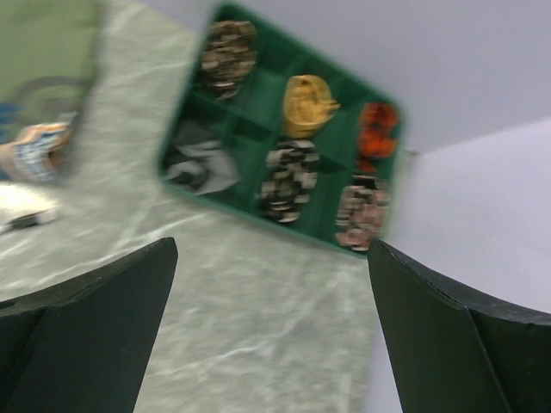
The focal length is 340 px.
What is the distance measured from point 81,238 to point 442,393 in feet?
1.283

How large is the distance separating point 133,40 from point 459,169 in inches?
19.99

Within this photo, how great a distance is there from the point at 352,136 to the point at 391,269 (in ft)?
1.265

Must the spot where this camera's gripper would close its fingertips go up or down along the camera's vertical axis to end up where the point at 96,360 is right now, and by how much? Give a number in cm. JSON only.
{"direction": "down", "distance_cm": 2.2}

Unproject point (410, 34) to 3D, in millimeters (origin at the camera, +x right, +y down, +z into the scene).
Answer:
(145, -192, 378)

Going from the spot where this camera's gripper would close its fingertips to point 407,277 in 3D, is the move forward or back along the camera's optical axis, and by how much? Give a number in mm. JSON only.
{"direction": "back", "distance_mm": 46}

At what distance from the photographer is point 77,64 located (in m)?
0.368

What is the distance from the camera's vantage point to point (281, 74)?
1.583 feet

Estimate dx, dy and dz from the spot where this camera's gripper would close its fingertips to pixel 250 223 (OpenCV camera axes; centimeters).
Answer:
(-3.7, 0.7, 31.5)

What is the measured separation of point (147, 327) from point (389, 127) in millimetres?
461

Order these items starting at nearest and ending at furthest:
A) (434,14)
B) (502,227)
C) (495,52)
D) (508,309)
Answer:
(508,309) < (434,14) < (495,52) < (502,227)

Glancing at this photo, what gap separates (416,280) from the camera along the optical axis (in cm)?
9.6

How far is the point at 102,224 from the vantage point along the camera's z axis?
15.08 inches

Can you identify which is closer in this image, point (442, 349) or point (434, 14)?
point (442, 349)

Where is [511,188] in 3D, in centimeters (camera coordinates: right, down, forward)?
(31.3, -2.3, 45.6)

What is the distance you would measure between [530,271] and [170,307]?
43.6cm

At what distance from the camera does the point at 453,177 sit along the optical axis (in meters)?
0.544

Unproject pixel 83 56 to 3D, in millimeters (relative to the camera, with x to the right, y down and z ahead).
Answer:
(-222, -166, 373)

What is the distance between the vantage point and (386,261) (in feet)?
0.408

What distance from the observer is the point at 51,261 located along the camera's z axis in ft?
1.174

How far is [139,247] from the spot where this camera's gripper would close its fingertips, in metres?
0.299

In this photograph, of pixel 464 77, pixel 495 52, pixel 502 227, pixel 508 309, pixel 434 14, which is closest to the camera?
pixel 508 309

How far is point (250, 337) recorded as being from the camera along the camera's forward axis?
449mm

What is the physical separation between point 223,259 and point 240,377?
0.155 meters

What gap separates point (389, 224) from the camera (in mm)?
592

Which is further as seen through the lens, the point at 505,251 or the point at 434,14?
the point at 505,251

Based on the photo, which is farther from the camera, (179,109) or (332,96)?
(332,96)
